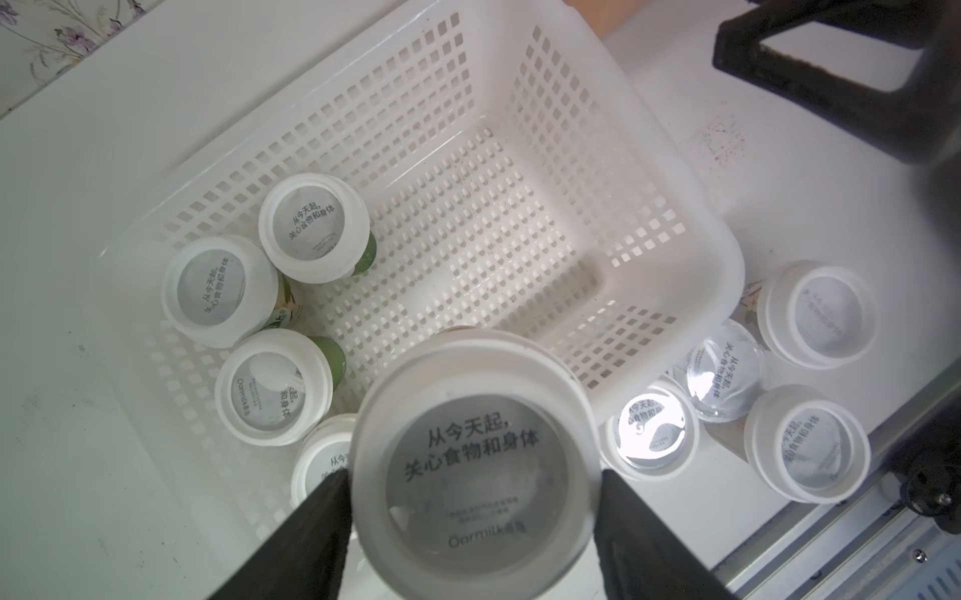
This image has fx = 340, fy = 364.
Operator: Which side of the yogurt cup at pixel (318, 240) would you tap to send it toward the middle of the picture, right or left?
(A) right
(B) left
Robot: (B) left
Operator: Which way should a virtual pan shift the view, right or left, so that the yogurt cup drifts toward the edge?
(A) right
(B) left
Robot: (A) right
